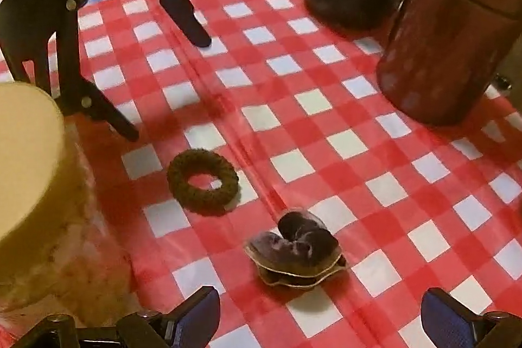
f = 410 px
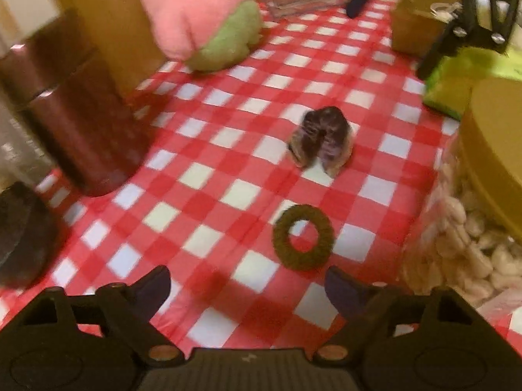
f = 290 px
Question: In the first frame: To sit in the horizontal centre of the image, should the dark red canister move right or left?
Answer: left

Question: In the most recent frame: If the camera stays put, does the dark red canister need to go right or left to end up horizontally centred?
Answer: right

